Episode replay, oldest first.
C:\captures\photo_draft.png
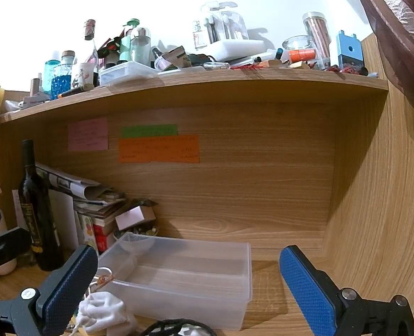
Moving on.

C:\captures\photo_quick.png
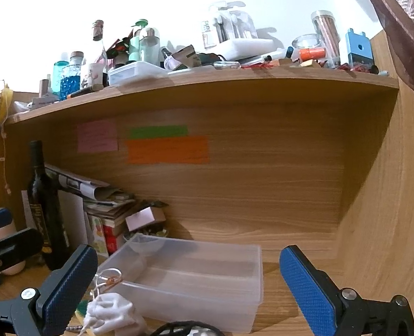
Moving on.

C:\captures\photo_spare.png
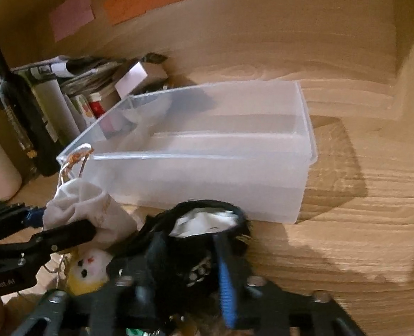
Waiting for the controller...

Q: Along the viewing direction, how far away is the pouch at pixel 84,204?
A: 150 mm.
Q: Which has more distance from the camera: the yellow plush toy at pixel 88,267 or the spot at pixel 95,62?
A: The spot at pixel 95,62.
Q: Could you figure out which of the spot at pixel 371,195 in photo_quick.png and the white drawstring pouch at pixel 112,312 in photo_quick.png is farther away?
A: The spot at pixel 371,195 in photo_quick.png.
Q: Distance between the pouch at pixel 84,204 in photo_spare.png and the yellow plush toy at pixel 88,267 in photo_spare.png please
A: 50 mm.
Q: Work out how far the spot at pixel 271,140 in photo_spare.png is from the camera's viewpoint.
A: 277 mm.
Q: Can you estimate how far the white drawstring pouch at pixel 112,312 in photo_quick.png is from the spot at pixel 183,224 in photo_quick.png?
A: 326 mm.
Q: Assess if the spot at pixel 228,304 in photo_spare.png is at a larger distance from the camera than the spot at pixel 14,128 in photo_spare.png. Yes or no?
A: No.
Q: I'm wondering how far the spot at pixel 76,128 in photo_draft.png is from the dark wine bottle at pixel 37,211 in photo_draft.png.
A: 276 mm.
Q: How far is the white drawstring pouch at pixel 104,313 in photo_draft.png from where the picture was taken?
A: 203 mm.
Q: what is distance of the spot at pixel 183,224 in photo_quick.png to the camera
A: 525 mm.
